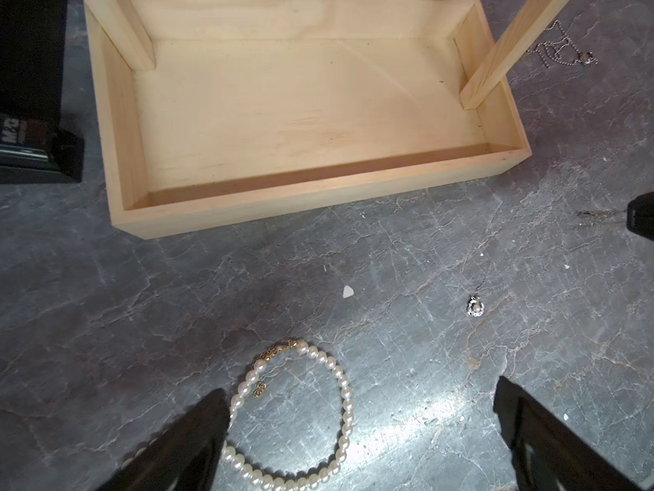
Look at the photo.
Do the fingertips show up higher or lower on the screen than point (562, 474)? The fingertips are higher in the picture.
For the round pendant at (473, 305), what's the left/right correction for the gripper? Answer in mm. 93 mm to the right.
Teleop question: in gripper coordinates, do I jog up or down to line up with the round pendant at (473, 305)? Shift down.
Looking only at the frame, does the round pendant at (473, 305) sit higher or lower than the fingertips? The round pendant at (473, 305) is higher in the frame.
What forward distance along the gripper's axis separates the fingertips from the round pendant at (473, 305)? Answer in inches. About 5.0 in along the axis.
